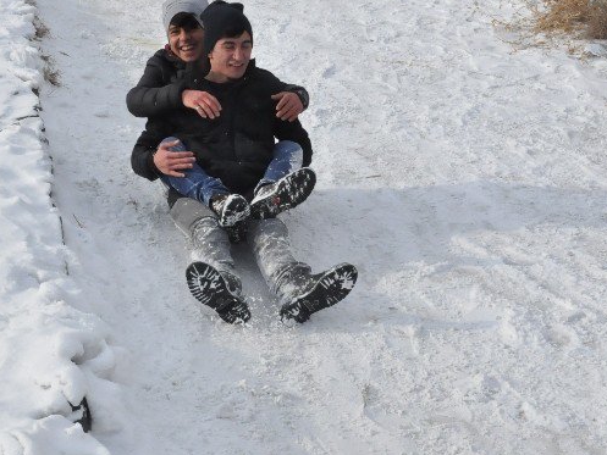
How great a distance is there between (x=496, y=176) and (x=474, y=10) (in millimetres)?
2858

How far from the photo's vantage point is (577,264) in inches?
135

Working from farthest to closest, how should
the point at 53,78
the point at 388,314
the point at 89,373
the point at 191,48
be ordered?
the point at 53,78, the point at 191,48, the point at 388,314, the point at 89,373

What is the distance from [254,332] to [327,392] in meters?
0.42

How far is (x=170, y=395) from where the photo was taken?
2611 millimetres

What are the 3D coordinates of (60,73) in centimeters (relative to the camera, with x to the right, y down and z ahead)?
(-171, -108, 525)

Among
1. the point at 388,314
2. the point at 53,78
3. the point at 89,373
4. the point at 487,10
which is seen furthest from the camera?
the point at 487,10

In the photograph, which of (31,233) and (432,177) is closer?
(31,233)

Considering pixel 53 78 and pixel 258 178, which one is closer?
pixel 258 178

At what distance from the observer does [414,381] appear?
2.74m

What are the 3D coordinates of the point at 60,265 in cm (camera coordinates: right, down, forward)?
(-99, 15, 302)

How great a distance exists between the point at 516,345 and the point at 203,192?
150cm

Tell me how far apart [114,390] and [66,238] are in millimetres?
1062

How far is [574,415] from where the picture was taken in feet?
8.47

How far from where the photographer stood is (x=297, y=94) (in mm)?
3589

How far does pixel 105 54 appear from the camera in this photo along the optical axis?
5731 millimetres

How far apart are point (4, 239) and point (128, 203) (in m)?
0.85

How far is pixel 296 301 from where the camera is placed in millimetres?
2907

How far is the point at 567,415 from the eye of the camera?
2.58 m

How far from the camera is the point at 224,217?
10.6 feet

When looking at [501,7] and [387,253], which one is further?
[501,7]

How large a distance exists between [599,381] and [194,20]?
2476mm

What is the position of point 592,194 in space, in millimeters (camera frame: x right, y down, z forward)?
(1504, -171, 4003)
